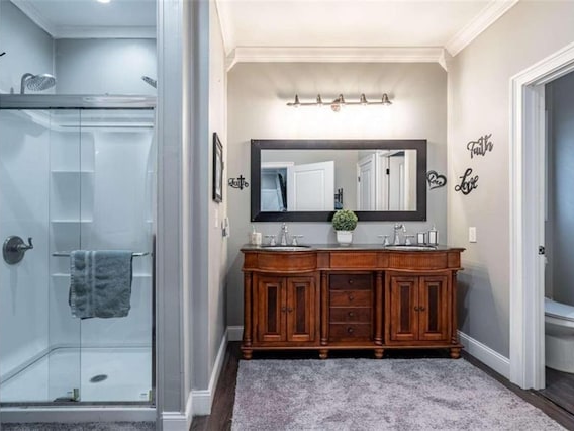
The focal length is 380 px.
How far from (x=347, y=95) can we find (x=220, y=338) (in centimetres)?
240

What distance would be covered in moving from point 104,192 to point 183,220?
1421mm

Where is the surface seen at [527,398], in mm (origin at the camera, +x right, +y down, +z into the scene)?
(1464, 1113, 2305)

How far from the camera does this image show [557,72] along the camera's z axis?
2.23 m

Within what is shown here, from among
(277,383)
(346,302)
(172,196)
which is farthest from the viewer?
(346,302)

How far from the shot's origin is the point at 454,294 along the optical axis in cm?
295

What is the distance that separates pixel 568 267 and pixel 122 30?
171 inches

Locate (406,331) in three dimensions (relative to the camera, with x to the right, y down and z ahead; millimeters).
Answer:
(932, 901, 2937)

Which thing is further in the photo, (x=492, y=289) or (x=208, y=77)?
(x=492, y=289)

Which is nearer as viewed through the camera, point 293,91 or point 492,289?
point 492,289

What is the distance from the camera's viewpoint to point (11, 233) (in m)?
2.60

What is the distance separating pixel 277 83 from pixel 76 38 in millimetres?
1736

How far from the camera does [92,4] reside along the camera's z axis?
112 inches

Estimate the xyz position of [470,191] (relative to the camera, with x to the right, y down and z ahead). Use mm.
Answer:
(1507, -195, 3102)

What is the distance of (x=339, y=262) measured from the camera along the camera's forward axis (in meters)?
2.93

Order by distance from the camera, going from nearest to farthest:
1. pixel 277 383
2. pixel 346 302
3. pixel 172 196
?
1. pixel 172 196
2. pixel 277 383
3. pixel 346 302

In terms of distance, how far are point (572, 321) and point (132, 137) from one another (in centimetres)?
339

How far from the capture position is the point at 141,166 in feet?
9.55

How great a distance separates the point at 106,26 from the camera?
3.12 metres

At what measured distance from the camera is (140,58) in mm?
3190

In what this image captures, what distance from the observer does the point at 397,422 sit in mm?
2005

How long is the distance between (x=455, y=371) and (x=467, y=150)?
69.0 inches

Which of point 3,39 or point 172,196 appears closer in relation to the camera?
point 172,196
